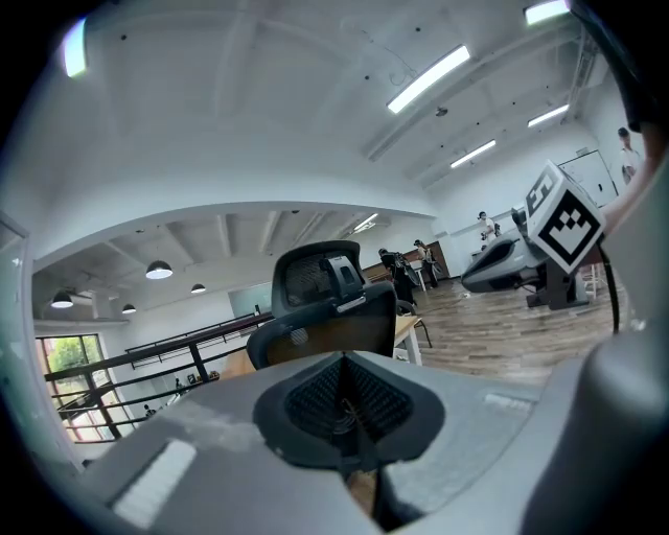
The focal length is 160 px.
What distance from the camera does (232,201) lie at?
1427 mm

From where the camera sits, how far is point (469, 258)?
407.8cm

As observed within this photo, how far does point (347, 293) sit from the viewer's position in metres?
0.39

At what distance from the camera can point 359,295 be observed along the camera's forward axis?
40.5 centimetres

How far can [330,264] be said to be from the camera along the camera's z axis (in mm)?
392
